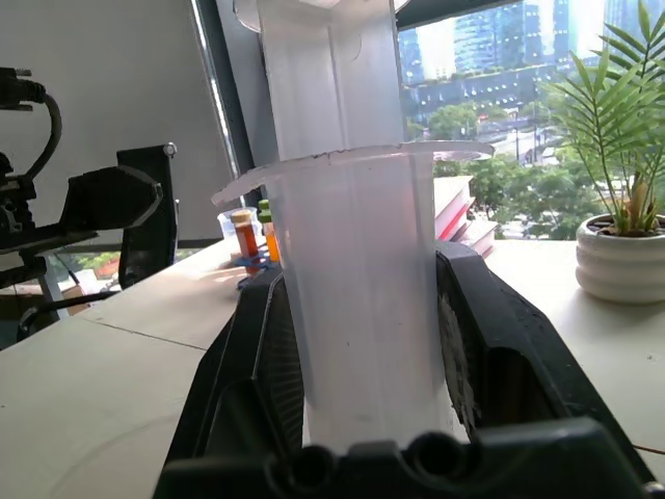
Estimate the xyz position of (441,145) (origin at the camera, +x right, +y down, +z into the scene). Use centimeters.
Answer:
(2.2, -2.0, 7.8)

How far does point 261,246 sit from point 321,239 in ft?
1.897

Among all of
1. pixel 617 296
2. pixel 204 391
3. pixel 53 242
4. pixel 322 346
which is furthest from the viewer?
pixel 617 296

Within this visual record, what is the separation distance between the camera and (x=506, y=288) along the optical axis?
0.241ft

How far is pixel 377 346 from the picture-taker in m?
0.086

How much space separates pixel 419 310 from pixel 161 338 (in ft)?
1.719

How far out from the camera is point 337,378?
0.290 ft

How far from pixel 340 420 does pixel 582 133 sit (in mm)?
447

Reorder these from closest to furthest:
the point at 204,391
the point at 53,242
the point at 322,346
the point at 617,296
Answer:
the point at 204,391 < the point at 322,346 < the point at 53,242 < the point at 617,296

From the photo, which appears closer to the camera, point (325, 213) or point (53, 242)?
point (325, 213)

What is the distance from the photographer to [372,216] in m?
0.080

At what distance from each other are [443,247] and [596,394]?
0.038 metres

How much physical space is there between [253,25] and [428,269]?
0.217 ft

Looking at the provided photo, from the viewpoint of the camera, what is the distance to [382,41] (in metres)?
0.083

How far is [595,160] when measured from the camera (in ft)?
1.361

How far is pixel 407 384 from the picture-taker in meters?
0.089

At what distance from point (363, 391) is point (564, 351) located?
41 millimetres

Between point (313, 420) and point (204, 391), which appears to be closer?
point (204, 391)

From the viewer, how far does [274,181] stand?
0.268 ft

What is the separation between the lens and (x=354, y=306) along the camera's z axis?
8.4 centimetres

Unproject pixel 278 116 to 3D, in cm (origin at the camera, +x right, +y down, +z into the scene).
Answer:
(-1.0, -2.7, 8.4)

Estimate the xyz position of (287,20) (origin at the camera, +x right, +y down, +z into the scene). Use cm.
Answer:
(-0.8, -4.6, 8.2)

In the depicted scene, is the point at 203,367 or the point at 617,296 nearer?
the point at 203,367
